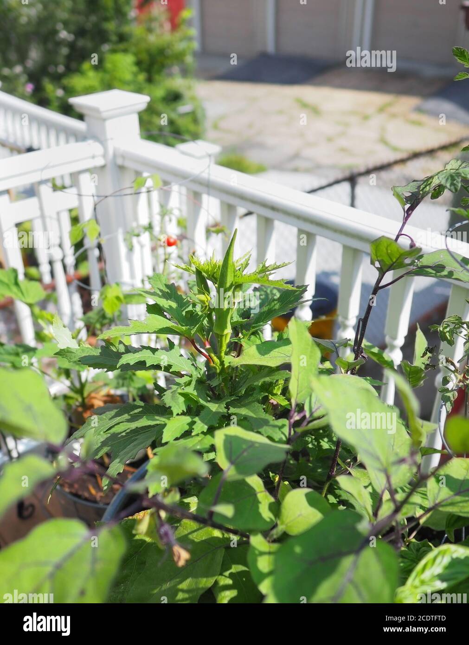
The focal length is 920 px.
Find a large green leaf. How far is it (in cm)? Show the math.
Location: (334, 565)
Edges: (273, 570), (396, 560)
Span in the image = sqrt((396 - 273)**2 + (570 - 560)**2) = 123 px
Real span ~ 12.8 cm
Depth = focal length * real span / span in the image = 920 * 12.8 / 123 = 95.7 cm
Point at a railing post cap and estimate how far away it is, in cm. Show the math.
Location: (110, 104)
Edges: (70, 104), (148, 102)
Span in the image = sqrt((148 - 70)**2 + (104 - 102)**2) = 78 px
Real span ~ 17.0 cm
Depth = focal length * real span / span in the image = 920 * 17.0 / 78 = 200.5 cm
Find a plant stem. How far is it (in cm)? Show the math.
Location: (361, 337)
Edges: (324, 494), (412, 205)
Span in the image = sqrt((412 - 324)**2 + (494 - 205)**2) = 302 px
Real span ~ 40.7 cm
Depth = focal length * real span / span in the image = 920 * 40.7 / 302 = 124.0 cm
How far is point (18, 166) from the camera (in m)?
1.881
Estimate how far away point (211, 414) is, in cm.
122.7
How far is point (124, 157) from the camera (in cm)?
202.7
